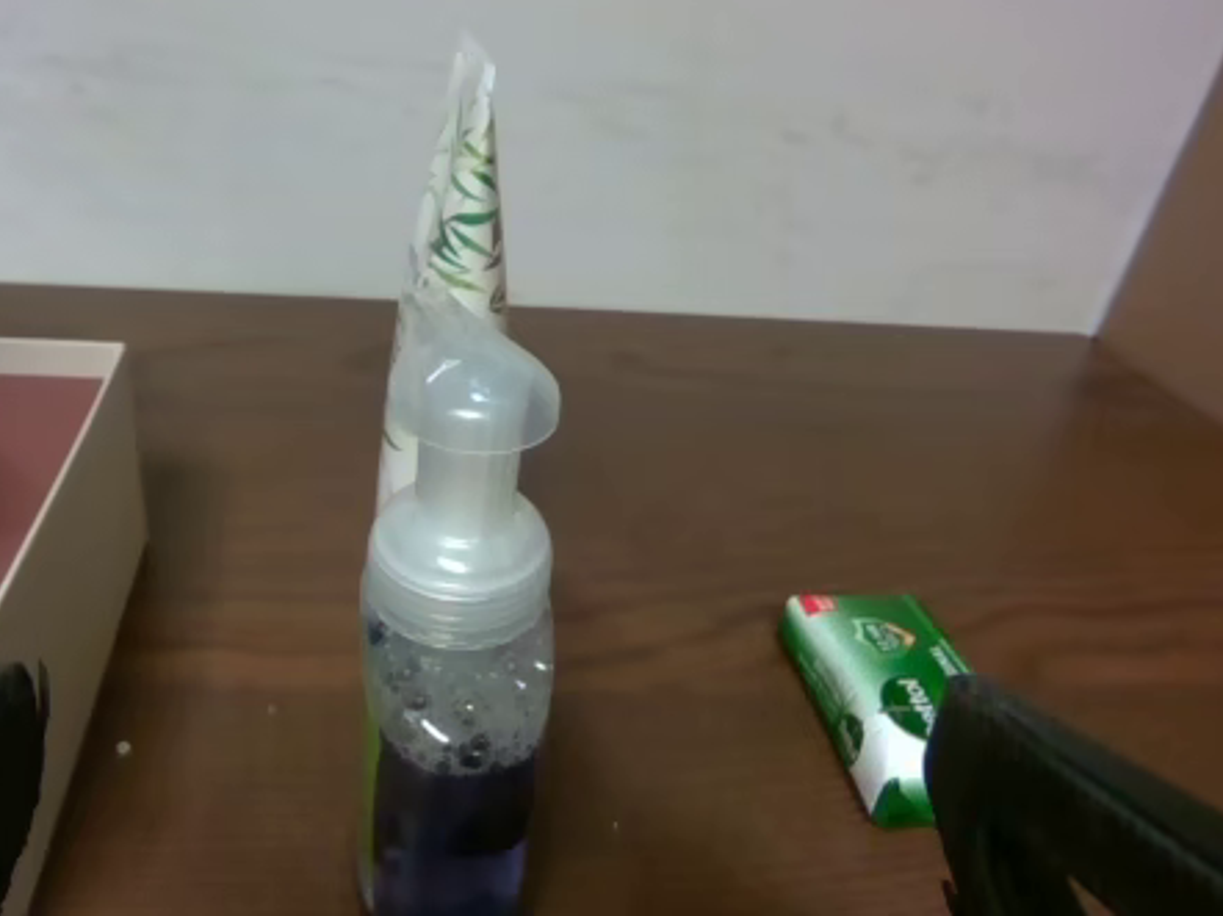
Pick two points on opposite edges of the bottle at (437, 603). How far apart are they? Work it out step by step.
Actual size ≈ 4.1 cm
Edge pixels: (363, 601), (548, 607)
Size in the image = √((548 − 363)² + (607 − 601)²) = 185 px
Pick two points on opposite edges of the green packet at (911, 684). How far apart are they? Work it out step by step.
Actual size ≈ 5.4 cm
Edge pixels: (828, 727), (961, 660)
Size in the image = √((961 − 828)² + (727 − 660)²) = 149 px
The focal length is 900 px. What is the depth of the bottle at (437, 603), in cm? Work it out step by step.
Distance from the camera = focal length × actual size / size in the image = 900 × 4.1 / 185 = 19.9 cm
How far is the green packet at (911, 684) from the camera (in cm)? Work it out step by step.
Distance from the camera = focal length × actual size / size in the image = 900 × 5.4 / 149 = 32.6 cm
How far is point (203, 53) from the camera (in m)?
0.522
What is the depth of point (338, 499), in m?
0.417
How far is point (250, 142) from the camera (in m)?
0.552
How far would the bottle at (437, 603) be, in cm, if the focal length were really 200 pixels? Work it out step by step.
Distance from the camera = focal length × actual size / size in the image = 200 × 4.1 / 185 = 4.4 cm
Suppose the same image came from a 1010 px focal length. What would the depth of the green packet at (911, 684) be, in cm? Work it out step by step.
Distance from the camera = focal length × actual size / size in the image = 1010 × 5.4 / 149 = 36.6 cm
